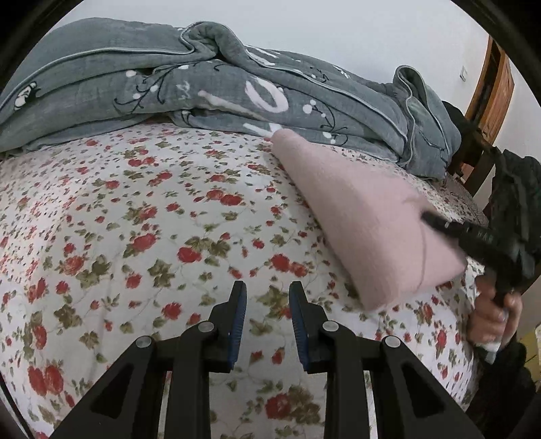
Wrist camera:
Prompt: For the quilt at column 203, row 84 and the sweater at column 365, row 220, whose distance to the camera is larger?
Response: quilt

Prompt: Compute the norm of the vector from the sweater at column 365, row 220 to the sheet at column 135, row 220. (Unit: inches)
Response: 8.3

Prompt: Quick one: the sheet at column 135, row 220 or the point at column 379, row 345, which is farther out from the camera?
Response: sheet at column 135, row 220

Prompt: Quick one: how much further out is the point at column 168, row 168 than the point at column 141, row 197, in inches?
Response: 1.9

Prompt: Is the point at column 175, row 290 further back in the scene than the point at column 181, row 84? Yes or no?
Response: no

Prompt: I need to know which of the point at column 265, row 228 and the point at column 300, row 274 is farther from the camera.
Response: point at column 265, row 228

